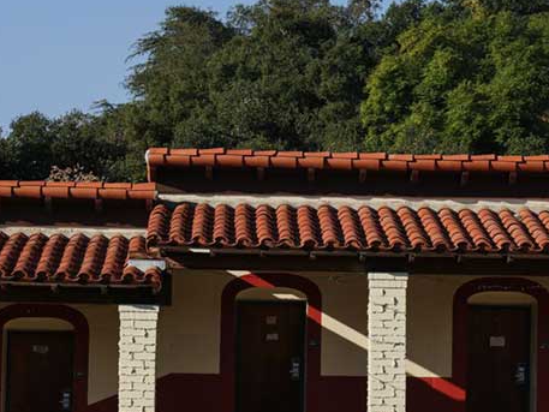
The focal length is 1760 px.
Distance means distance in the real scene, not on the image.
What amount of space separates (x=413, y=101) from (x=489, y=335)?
47.9 meters

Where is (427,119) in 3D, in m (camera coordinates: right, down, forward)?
(6.14, -3.48, 70.59)

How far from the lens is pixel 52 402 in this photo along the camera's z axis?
81.1ft

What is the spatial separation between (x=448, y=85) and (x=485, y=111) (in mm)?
3289

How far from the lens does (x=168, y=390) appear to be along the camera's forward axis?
24.5 meters

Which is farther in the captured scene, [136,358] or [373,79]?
[373,79]

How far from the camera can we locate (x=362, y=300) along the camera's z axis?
24.7 m

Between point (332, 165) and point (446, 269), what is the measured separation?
2618 millimetres

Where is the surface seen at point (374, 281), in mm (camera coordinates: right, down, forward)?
(1337, 1016, 23586)

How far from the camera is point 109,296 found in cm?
2356

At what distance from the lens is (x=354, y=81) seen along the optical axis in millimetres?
77623

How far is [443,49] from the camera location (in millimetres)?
73563

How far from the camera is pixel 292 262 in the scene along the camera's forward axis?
939 inches

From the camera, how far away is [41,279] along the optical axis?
23.3 meters

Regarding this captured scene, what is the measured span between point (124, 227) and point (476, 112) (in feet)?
149

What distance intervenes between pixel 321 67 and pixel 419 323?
173ft

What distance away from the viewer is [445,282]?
24.7 meters

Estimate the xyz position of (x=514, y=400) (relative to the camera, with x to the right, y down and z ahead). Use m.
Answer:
(3.41, 2.77, 24.88)

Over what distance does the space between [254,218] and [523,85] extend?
46606 mm

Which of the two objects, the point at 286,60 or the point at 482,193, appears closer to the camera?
the point at 482,193
